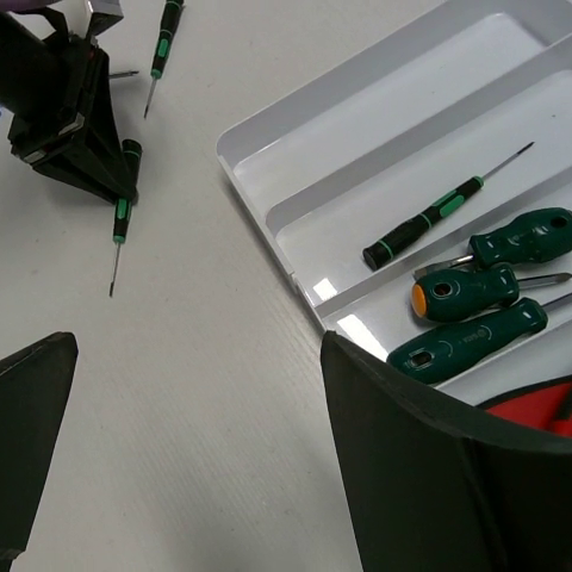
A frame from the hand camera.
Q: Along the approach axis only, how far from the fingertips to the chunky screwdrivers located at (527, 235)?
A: 12.9 cm
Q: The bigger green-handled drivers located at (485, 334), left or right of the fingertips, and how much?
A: Right by 16.7 cm
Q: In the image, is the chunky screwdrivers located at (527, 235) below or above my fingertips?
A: Above
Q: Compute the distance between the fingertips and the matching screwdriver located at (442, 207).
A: 25.3 cm
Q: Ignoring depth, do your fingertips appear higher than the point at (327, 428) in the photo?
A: Yes
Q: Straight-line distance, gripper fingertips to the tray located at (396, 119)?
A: 31.1 cm
